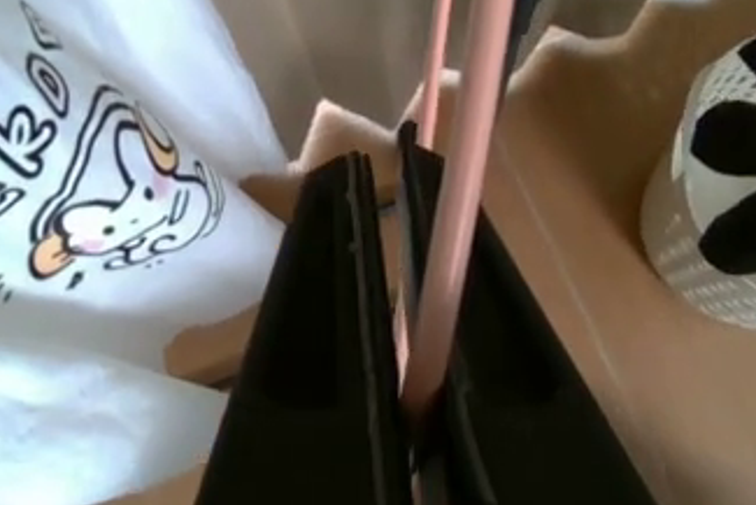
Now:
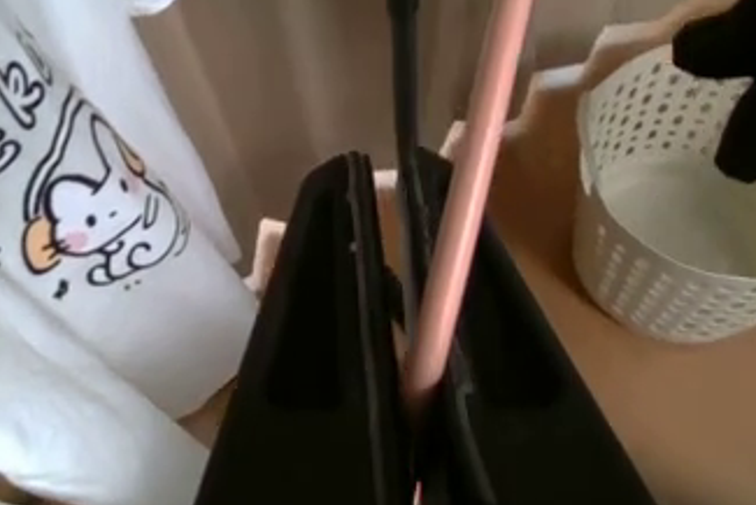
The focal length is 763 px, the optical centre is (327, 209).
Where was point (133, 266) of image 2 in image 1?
[156, 251]
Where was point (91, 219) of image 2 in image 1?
[109, 229]
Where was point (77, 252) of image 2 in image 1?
[93, 252]
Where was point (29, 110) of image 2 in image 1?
[34, 157]
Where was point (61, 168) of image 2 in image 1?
[75, 198]
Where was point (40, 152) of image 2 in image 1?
[49, 190]
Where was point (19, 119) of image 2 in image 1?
[22, 170]
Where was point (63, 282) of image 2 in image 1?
[78, 274]
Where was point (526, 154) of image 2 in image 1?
[623, 76]
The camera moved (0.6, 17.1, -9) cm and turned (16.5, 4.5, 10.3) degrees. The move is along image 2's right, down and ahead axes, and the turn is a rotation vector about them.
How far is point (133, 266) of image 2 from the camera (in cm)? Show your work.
In image 1: (156, 251)
Lens distortion: small
Corrected for the turn = (156, 251) rotated by (-16.5, -4.5, -10.3) degrees = (110, 523)
Parallax in y = 523 - 266 = 257 px
Pixels from centre = 523 - 209 = 314 px
Depth = (focal length · move down - pixels from centre · move ahead) / parallax = (763 · 17.1 - 314 · (-9)) / 257 = (13047.3 - (-2826)) / 257 = 15873.3 / 257 = 61.8 cm
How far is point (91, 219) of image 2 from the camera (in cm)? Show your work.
In image 1: (109, 229)
Lens distortion: small
Corrected for the turn = (109, 229) rotated by (-16.5, -4.5, -10.3) degrees = (56, 509)
Parallax in y = 509 - 219 = 290 px
Pixels from centre = 509 - 209 = 300 px
Depth = (focal length · move down - pixels from centre · move ahead) / parallax = (763 · 17.1 - 300 · (-9)) / 290 = (13047.3 - (-2700)) / 290 = 15747.3 / 290 = 54.3 cm
